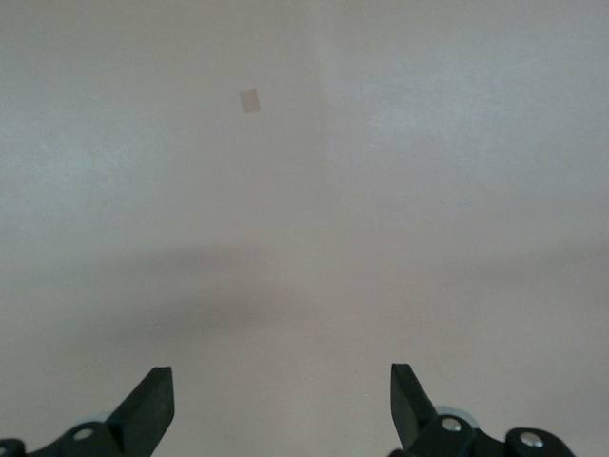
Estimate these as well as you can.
From the lens, the spot at x=425, y=95 is about 50.2 centimetres away.
The direct distance between the spot at x=462, y=170 and the spot at x=188, y=410 works out to 54.9 centimetres.
The spot at x=194, y=208 is at a depth of 52.5 centimetres.
Between the spot at x=489, y=137 and the spot at x=425, y=95, the distance is 10.8 centimetres.
The direct distance between the spot at x=135, y=317 and the spot at x=194, y=208 works out to 19.1 centimetres.
The spot at x=135, y=317 appears at a camera distance of 55.0 centimetres.
From the look of it, the spot at x=462, y=170 is 51.8 centimetres from the camera.
